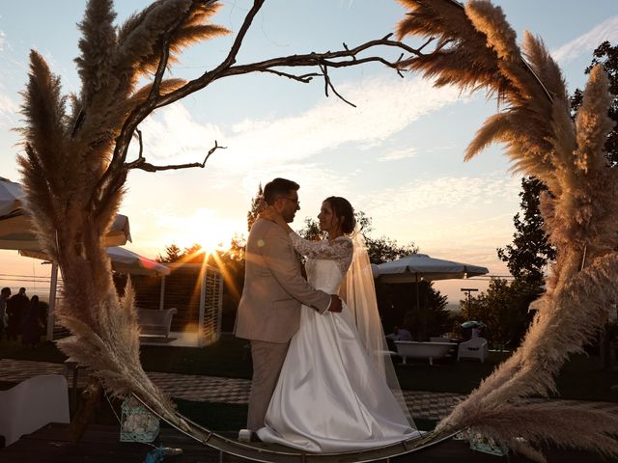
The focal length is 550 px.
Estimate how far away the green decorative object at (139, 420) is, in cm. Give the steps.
Endpoints: (131, 396), (131, 442)
Physical span ≈ 32.7 cm
Apparent span = 442 − 396 = 46 px
Depth = focal length × physical span / apparent span = 550 × 32.7 / 46 = 391.0 cm
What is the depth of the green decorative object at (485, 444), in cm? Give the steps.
Endpoints: (468, 439), (508, 451)
Physical span ≈ 28.3 cm
Apparent span = √((508 − 468)² + (451 − 439)²) = 42 px
Depth = focal length × physical span / apparent span = 550 × 28.3 / 42 = 370.6 cm
